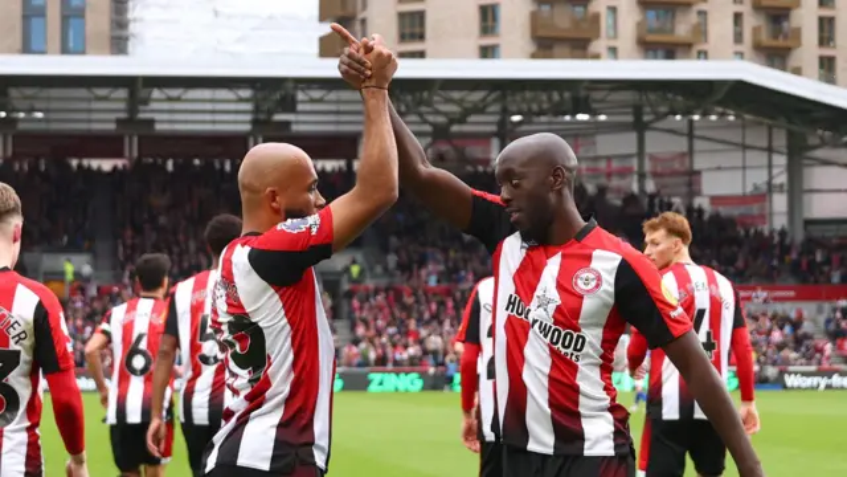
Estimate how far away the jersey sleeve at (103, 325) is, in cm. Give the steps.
Endpoints: (109, 310), (107, 343)
Real size ≈ 26.5 cm
Apparent size = √((109 - 107)² + (343 - 310)²) = 33 px
Focal length ≈ 1420 px
Distance = focal length × real size / apparent size = 1420 × 26.5 / 33 = 1140.3 cm
